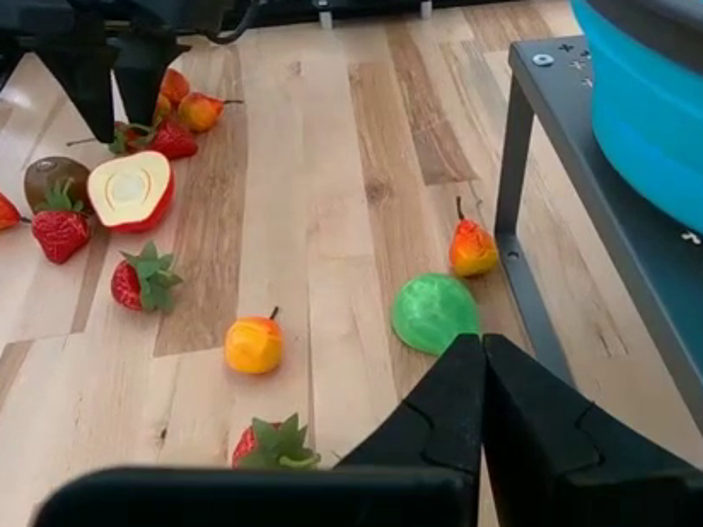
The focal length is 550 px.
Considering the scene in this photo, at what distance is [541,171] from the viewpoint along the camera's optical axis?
40.4 centimetres

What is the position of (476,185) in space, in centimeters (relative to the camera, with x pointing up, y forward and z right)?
(5.8, 40.2, 9.3)

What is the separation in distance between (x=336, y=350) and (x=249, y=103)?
0.281 m

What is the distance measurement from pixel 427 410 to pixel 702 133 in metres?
0.105

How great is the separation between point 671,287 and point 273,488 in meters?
0.152

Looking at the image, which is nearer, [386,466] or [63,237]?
[386,466]

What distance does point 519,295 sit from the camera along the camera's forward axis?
32.7cm

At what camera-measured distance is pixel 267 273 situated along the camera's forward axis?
1.206 feet

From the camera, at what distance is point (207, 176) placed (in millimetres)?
445

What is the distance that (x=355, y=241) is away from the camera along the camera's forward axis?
1.242 ft

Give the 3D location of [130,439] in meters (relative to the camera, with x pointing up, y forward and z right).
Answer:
(-0.090, 0.302, -0.111)

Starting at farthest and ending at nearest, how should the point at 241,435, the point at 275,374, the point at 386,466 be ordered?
the point at 275,374
the point at 241,435
the point at 386,466

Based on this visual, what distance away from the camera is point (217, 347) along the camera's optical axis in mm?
334

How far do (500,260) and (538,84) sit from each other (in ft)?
0.449

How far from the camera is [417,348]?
0.312 metres

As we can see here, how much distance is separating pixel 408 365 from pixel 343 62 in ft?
1.140

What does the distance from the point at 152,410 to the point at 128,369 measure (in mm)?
34

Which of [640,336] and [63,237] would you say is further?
[63,237]

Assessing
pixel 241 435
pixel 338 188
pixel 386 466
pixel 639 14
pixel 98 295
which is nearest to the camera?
pixel 386 466

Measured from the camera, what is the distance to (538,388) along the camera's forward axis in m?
0.077

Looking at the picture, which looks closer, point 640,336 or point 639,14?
point 639,14

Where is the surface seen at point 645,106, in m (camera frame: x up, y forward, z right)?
(0.042, 0.138, 0.078)

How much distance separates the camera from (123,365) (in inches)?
13.12
